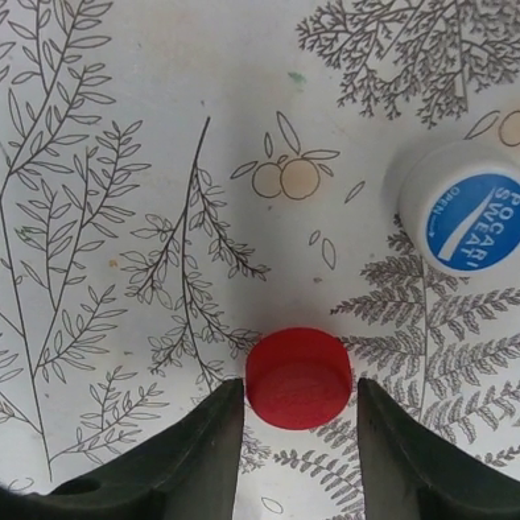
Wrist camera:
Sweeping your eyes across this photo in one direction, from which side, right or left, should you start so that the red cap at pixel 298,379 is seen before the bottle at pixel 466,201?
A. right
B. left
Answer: B
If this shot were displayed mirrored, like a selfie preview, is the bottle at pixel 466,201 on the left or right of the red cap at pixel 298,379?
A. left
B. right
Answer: A
